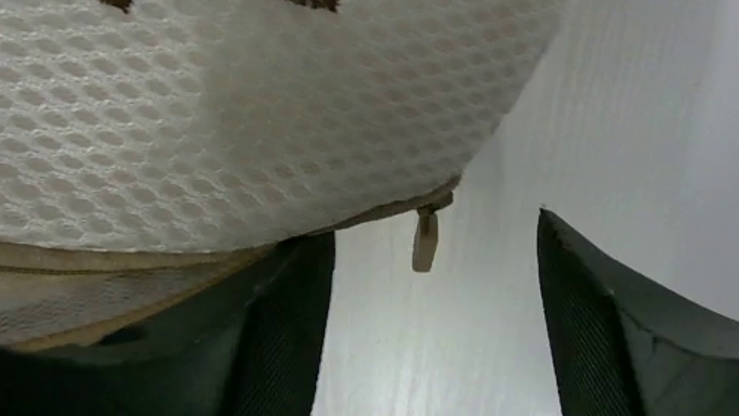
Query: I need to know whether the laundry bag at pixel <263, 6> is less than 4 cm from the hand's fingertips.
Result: No.
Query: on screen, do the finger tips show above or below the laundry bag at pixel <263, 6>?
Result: Below.
